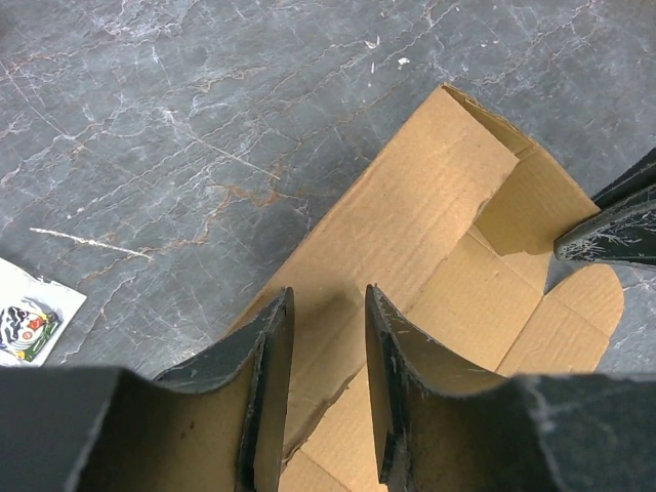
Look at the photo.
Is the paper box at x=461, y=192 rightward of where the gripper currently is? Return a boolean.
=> True
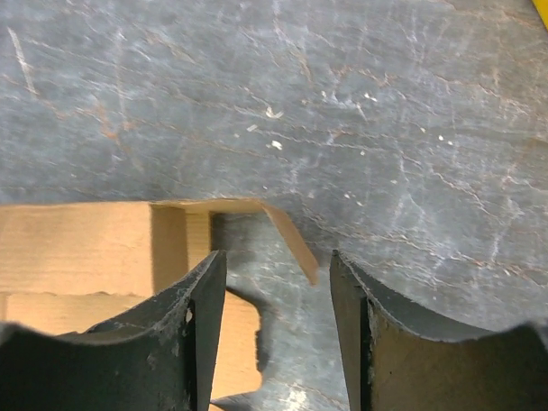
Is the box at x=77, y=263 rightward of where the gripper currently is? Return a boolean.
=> False
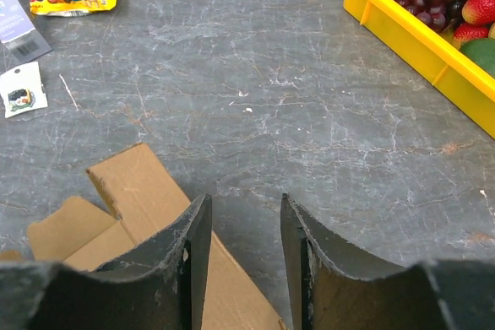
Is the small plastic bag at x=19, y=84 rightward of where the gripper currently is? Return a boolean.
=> False
